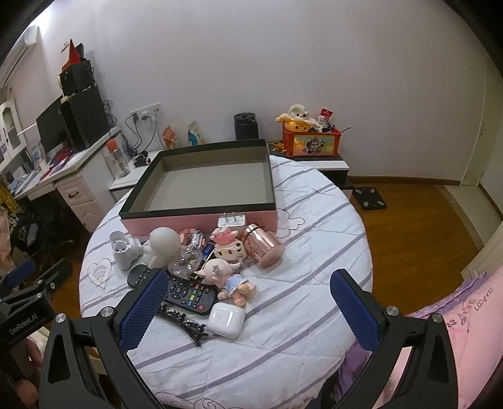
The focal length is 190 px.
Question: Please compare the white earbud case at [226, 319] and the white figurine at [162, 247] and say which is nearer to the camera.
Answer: The white earbud case.

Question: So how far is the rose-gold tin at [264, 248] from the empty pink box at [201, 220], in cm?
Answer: 11.1 cm.

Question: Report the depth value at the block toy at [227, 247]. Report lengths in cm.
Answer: 26.4 cm.

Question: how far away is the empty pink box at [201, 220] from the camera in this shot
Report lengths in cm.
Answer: 29.9 cm.

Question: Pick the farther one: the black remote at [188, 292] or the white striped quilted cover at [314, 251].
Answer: The white striped quilted cover.

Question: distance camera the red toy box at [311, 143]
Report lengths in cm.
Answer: 101.3 cm.

